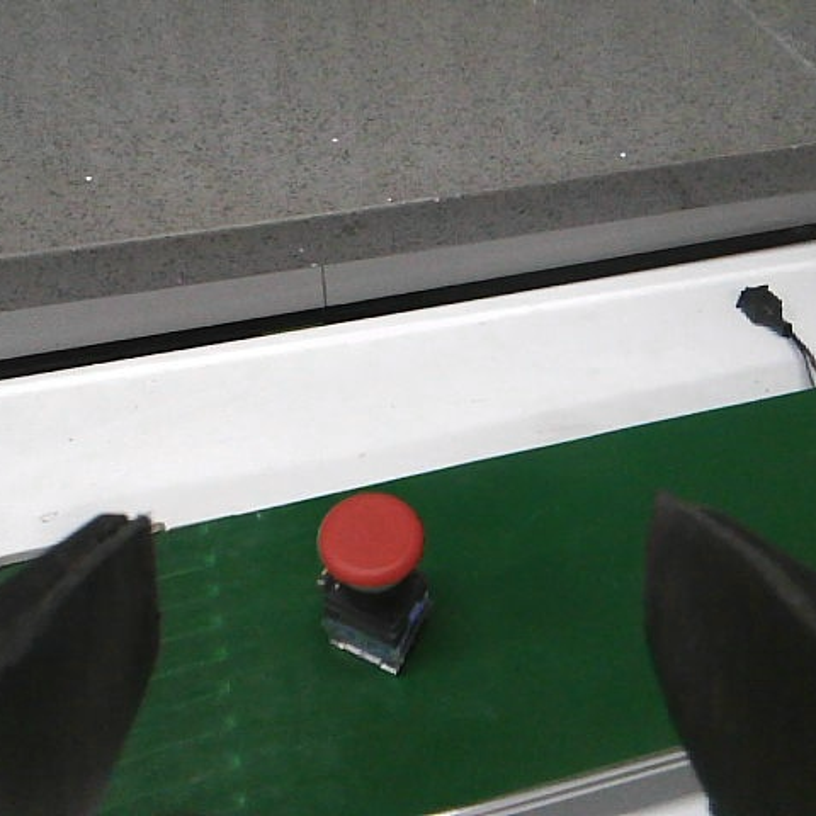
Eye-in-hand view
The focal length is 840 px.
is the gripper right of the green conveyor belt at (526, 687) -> No
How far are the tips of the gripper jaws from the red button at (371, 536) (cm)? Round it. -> approx 19 cm
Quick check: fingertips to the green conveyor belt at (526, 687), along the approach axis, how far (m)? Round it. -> About 0.17 m, forward only.
